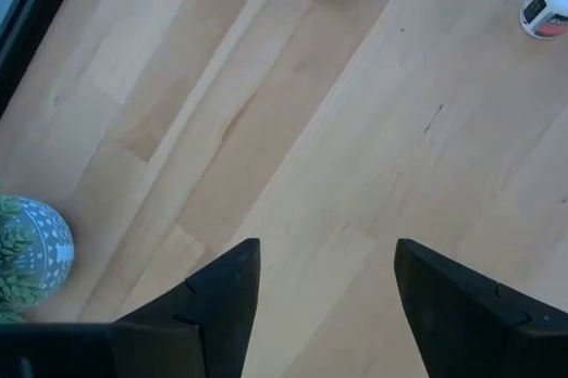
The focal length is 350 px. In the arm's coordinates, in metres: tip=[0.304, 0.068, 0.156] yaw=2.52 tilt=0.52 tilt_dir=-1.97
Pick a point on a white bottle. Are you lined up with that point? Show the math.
White bottle: at (548, 16)
Where the gripper would land: (335, 257)
Gap right in the picture ~ 0.130 m
Gap up in the picture ~ 0.141 m
Picture right, in the arm's axes = (cos(yaw), sin(yaw)) = (cos(2.52), sin(2.52)) = (-0.813, 0.582)
Picture up, in the arm's axes = (-sin(yaw), cos(yaw)) = (-0.582, -0.813)
Move = gap right * picture right + gap up * picture up = 0.130 * (-0.813, 0.582) + 0.141 * (-0.582, -0.813) = (-0.188, -0.039) m
New position = tip + move = (0.304, 0.068) + (-0.188, -0.039) = (0.116, 0.029) m
Length of the move = sqrt((-0.188)**2 + (-0.039)**2) = 0.192 m
Lined up (within 0.02 m)? 0.192 >= 0.02, so no
